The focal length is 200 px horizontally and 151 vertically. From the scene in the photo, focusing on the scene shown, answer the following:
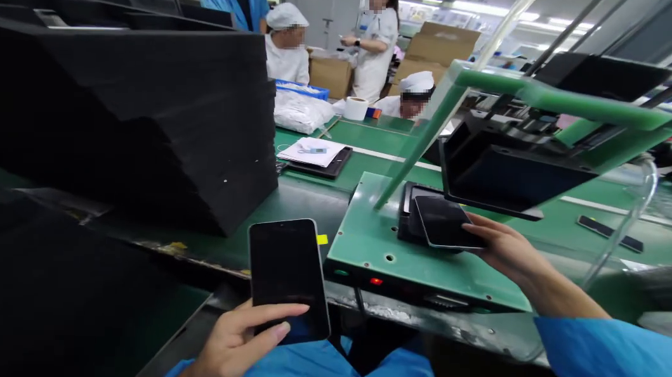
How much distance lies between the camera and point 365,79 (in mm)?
1900

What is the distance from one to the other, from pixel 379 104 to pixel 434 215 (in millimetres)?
1369

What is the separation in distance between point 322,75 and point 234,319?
2063 mm

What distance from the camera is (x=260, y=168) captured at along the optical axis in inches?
16.17

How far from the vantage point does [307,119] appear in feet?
2.583

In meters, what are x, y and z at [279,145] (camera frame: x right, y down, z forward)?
(-0.204, -0.203, 0.724)

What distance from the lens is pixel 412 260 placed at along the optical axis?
29.9 cm

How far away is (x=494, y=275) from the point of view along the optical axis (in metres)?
0.289

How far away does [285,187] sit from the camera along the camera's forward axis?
556 mm

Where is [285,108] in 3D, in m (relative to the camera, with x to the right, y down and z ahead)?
(-0.200, -0.413, 0.804)

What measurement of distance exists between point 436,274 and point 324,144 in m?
0.640

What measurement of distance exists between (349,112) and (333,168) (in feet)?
2.088

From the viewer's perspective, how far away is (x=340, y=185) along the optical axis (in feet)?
1.982

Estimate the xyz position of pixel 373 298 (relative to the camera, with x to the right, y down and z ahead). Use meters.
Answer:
(0.067, 0.268, 0.342)

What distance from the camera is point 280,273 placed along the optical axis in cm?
20.8

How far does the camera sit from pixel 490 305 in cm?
28.9

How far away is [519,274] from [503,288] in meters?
0.074

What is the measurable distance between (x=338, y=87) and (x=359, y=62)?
373 millimetres
